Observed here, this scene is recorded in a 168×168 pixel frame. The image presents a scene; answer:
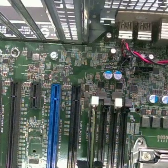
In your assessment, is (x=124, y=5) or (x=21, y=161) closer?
(x=124, y=5)

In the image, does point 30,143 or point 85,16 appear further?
point 30,143

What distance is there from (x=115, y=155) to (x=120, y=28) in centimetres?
12.5

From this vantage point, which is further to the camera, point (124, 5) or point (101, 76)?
point (101, 76)

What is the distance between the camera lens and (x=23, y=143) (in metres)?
0.19

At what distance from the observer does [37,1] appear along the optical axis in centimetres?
11.5

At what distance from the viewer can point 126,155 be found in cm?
18.7

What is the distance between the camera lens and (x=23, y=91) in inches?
7.61

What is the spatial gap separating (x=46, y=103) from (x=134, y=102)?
0.09 m

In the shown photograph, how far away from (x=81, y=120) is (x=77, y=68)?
5.4 cm

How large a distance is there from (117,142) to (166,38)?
0.11m

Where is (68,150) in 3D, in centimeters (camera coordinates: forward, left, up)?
(18.8, 1.6, -6.9)

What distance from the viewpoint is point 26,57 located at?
19.6 cm

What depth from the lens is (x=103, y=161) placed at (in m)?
0.19

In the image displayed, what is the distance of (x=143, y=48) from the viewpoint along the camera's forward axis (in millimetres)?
195

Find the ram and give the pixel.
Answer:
(92, 133)

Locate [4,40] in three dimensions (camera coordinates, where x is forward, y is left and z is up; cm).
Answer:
(19.8, 8.4, 4.5)

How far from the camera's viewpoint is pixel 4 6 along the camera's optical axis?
0.12 meters
